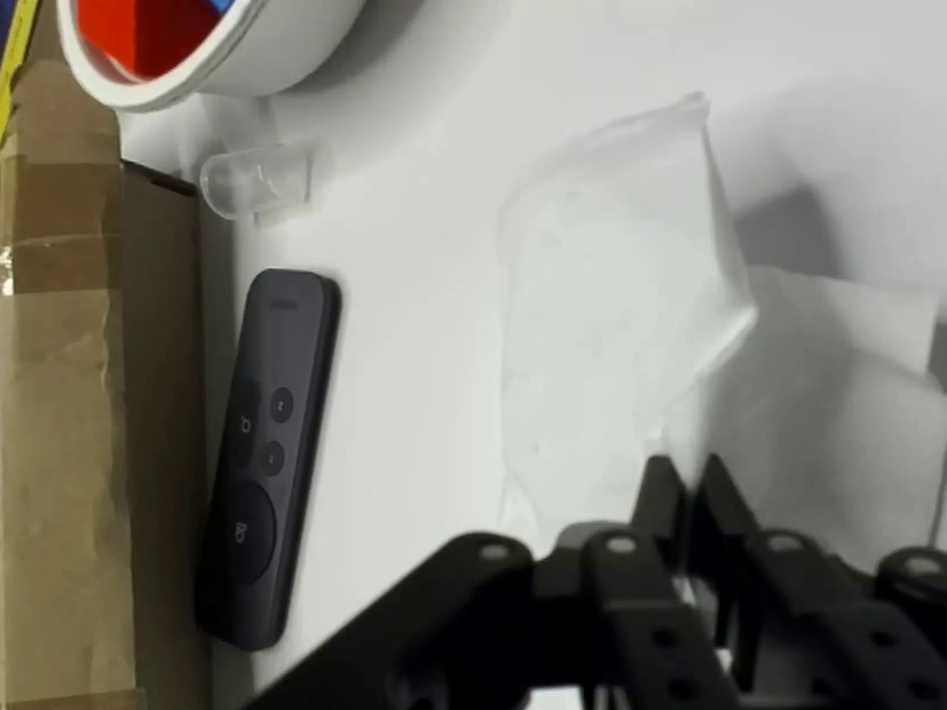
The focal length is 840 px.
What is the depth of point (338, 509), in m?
0.293
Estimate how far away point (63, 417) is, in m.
0.287
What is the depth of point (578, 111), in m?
0.247
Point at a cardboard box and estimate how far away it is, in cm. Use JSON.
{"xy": [80, 688], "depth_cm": 27.2}
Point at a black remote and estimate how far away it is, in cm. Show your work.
Position in the image: (294, 301)
Endpoints: (233, 644), (300, 271)
Span in pixels = sqrt((300 - 233)**2 + (644 - 271)**2) = 379 px
Physical span ~ 13.9 cm
Distance from the camera = focal length * physical span / span in pixels = 840 * 13.9 / 379 = 30.8 cm
